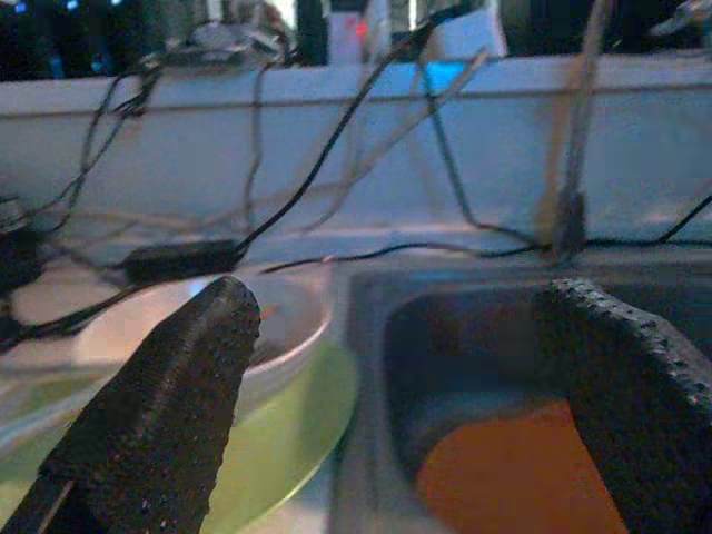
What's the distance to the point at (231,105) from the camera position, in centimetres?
Roughly 51.1 cm.

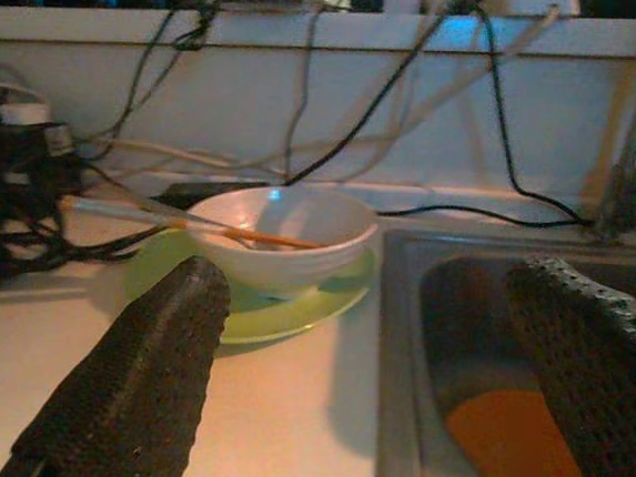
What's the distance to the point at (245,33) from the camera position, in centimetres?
Roughly 50.9 cm.

